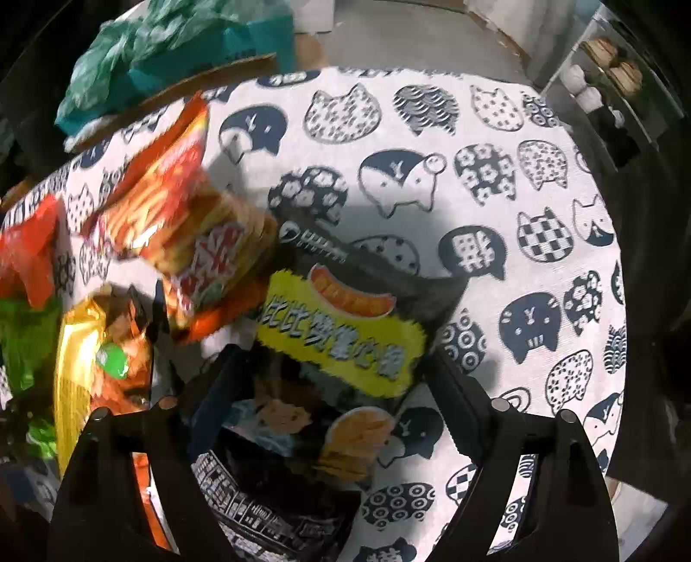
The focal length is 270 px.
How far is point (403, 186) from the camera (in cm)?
12.9
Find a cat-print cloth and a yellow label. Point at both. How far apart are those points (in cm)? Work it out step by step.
Cat-print cloth: at (440, 172), depth: about 12.7 cm
Yellow label: at (372, 354), depth: about 9.1 cm
Offset in the image plane: about 9.4 cm
Depth offset = 12.7 - 9.1 = 3.6 cm
Straight-line distance = sqrt(offset in the image plane^2 + depth offset^2) = sqrt(9.4^2 + 3.6^2) = 10.1 cm
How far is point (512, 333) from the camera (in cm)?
11.5
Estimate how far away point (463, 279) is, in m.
0.123
